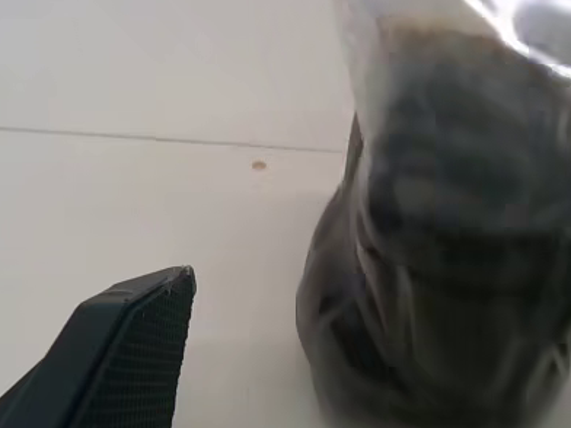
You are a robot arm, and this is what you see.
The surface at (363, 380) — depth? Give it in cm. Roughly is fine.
9 centimeters, roughly.
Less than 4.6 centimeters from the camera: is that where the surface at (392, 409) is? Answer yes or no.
No.
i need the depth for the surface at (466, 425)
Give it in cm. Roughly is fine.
About 9 centimeters.
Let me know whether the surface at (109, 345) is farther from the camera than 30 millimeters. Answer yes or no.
Yes.
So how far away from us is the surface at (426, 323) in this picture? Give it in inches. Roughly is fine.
Its depth is about 3 inches.
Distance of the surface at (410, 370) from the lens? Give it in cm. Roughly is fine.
About 9 centimeters.
